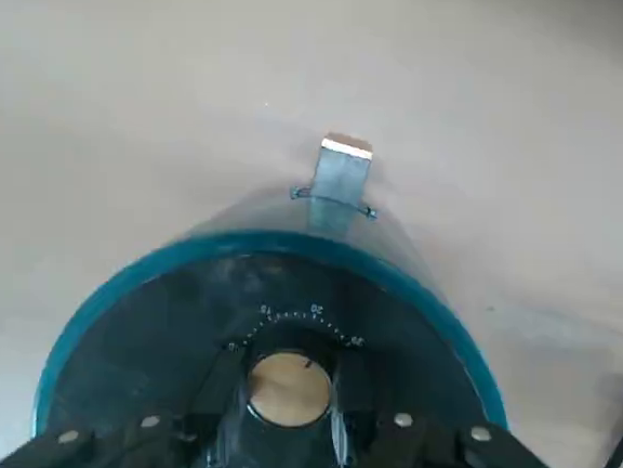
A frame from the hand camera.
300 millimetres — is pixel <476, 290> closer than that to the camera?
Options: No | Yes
No
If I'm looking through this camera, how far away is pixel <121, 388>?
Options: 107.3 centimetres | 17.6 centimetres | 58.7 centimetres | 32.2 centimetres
17.6 centimetres
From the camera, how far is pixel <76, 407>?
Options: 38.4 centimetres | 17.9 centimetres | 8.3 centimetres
17.9 centimetres
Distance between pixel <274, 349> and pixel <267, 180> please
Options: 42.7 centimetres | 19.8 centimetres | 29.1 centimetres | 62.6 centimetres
29.1 centimetres
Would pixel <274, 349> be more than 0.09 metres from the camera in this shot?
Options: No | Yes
Yes
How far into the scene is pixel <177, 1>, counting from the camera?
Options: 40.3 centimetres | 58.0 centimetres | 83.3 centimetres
40.3 centimetres
